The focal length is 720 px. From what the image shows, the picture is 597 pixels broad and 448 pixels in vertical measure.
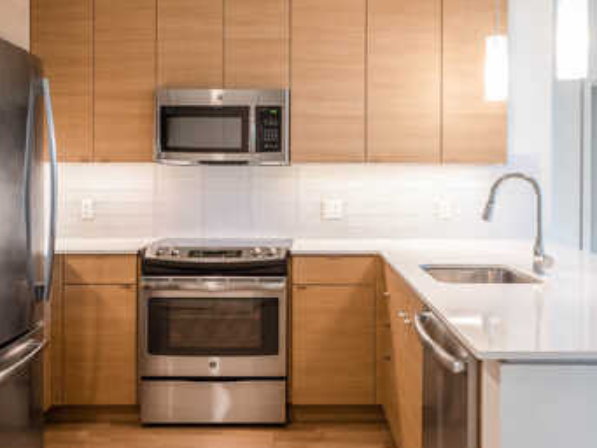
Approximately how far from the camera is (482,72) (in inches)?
156

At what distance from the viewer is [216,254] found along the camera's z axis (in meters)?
3.67

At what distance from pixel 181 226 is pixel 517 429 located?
3.07m

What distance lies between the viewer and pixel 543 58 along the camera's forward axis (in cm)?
413

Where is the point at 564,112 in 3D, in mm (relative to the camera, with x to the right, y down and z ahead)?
(1958, -816, 5223)

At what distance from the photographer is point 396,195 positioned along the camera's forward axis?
166 inches

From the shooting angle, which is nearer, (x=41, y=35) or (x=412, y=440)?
(x=412, y=440)

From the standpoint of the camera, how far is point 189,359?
3.61 metres

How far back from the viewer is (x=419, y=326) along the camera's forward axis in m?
2.04

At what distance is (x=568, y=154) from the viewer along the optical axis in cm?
525

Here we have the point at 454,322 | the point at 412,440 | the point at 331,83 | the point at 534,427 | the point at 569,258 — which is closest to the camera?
the point at 534,427

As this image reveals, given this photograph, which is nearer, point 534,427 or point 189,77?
point 534,427

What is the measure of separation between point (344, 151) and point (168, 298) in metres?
1.25

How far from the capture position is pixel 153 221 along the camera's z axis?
4.26 m

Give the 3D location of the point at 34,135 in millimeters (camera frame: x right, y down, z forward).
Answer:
(-943, -314, 2624)

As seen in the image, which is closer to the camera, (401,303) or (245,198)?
(401,303)

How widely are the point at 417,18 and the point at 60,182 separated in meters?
2.23

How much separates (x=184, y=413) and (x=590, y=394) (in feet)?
8.36

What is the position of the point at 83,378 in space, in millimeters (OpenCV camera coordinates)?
(-1093, 790, 3673)

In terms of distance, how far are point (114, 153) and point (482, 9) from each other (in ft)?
7.13

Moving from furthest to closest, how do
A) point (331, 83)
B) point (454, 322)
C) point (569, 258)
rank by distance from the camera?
point (331, 83)
point (569, 258)
point (454, 322)

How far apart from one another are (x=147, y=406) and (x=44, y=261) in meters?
1.22

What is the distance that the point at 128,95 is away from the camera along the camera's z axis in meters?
4.00
